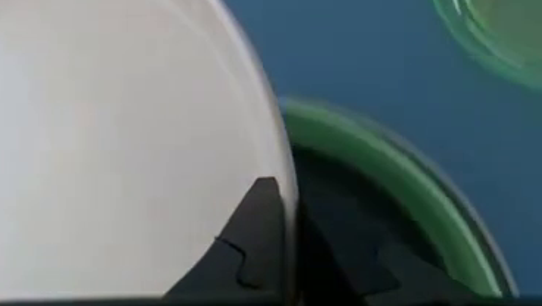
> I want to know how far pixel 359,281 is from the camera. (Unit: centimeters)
Pixel 359,281 sits about 6.5 centimeters away.
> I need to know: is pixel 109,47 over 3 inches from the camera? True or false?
True
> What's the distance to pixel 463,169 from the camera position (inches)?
I'd estimate 10.1 inches.
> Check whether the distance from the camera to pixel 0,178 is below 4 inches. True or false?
False
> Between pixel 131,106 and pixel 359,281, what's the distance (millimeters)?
Roughly 95 millimeters in a straight line.
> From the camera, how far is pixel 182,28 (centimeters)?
Roughly 12.8 centimeters from the viewpoint.
